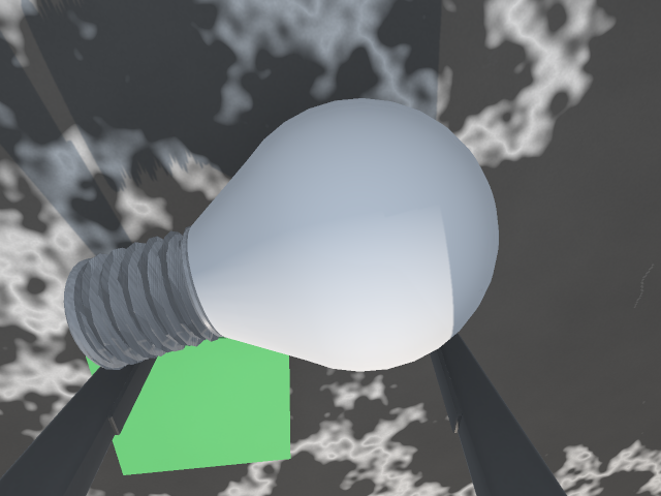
So how much further back is pixel (607, 446) than the tile at (209, 409), then, in centimetres? Answer: approximately 5.0 cm
At what distance from the camera does pixel (45, 344) appear, in centimetres? Answer: approximately 12.4 cm
Would you say the bulb at (309, 250) or pixel (30, 340) is farther from the camera? Answer: pixel (30, 340)
